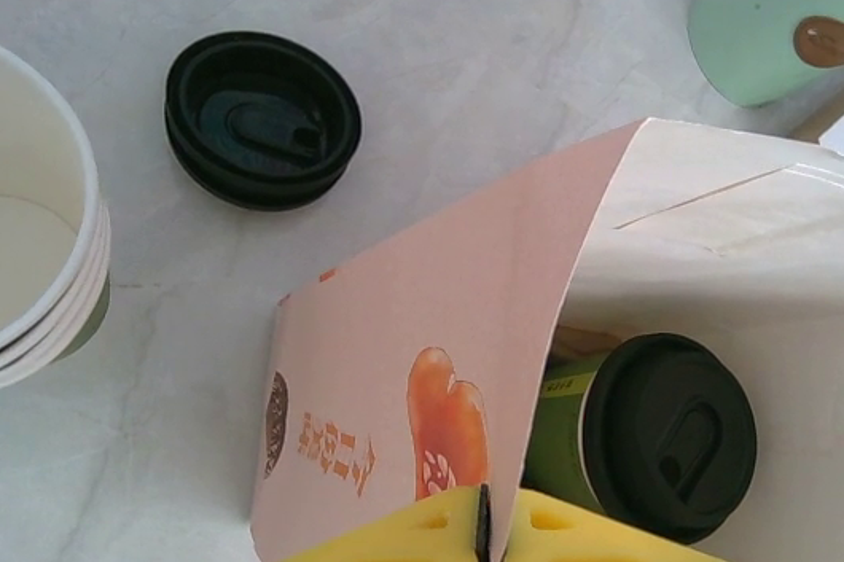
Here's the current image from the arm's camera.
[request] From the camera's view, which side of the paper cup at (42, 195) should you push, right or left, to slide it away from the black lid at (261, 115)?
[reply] Right
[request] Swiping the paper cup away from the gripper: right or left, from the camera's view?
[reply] Left
